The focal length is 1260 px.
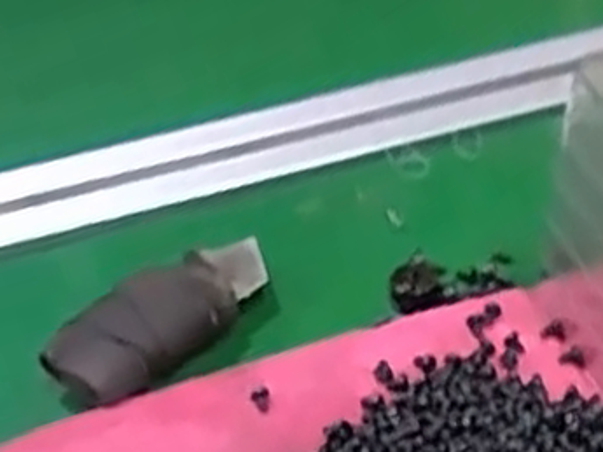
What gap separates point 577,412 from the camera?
0.315m

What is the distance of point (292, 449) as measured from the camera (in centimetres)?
32.5

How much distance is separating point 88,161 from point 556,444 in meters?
0.215

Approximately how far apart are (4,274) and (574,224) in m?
0.184

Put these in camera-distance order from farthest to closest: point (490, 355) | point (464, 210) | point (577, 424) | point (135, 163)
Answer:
point (135, 163) → point (464, 210) → point (490, 355) → point (577, 424)

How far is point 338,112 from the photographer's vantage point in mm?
461

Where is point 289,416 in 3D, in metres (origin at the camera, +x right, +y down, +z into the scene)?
(-0.003, 0.051, 0.334)

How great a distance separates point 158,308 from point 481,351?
93 millimetres

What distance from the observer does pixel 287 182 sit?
0.429 metres

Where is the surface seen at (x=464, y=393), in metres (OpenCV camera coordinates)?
(0.043, 0.044, 0.327)

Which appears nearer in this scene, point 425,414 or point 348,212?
point 425,414

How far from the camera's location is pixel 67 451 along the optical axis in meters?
0.335

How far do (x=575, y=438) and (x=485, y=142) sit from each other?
14.8 centimetres

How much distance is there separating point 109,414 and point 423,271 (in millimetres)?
105

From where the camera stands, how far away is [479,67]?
0.474 m

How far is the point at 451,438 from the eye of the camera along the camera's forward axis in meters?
0.310

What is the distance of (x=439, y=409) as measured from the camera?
32.2 centimetres

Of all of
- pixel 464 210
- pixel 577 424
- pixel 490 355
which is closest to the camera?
pixel 577 424

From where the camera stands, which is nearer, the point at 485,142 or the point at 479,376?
the point at 479,376

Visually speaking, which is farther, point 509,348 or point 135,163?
point 135,163

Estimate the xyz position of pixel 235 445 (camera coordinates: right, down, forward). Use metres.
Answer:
(-0.017, 0.058, 0.330)

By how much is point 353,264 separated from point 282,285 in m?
0.027

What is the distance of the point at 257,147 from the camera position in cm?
45.3
